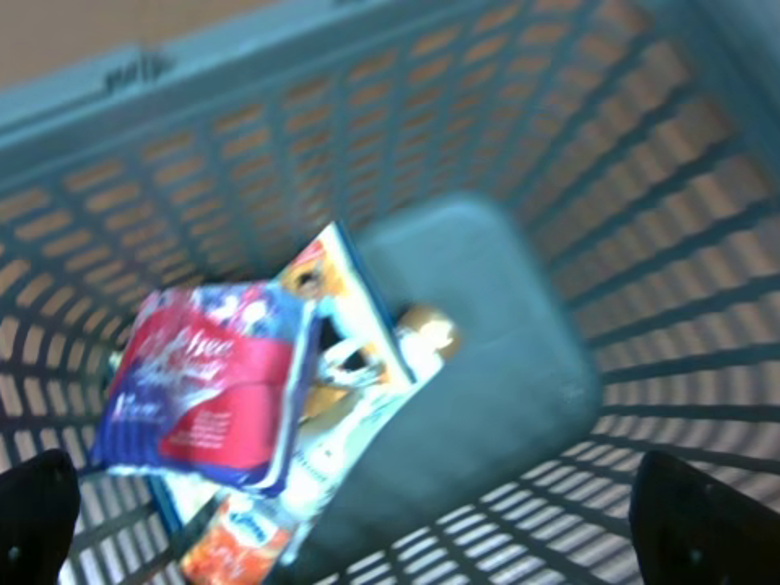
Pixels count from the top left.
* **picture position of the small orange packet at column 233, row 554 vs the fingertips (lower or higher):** lower
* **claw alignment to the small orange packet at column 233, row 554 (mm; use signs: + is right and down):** -77, 247
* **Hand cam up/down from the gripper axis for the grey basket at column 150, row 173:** up
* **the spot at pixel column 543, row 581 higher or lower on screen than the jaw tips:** lower
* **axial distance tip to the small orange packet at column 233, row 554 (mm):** 173
